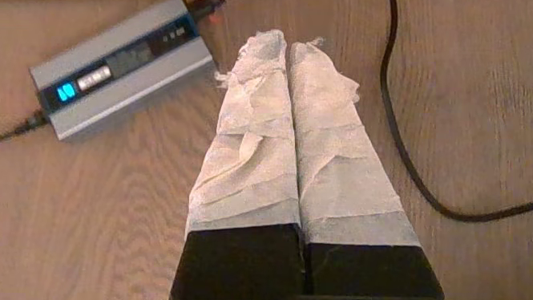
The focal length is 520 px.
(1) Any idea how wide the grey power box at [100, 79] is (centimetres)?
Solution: 10.6 cm.
